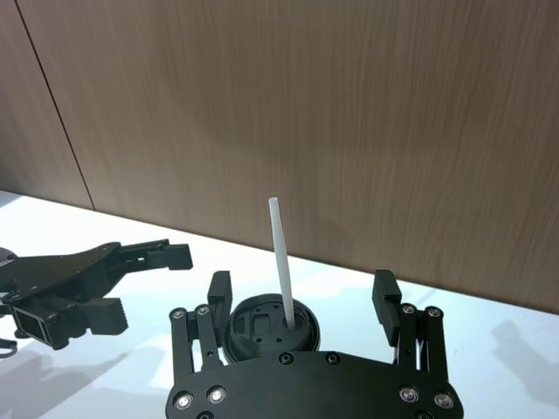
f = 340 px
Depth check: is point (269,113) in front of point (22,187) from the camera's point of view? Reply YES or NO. YES
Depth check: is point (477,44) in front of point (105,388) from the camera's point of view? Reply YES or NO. YES
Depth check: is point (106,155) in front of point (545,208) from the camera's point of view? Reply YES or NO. NO
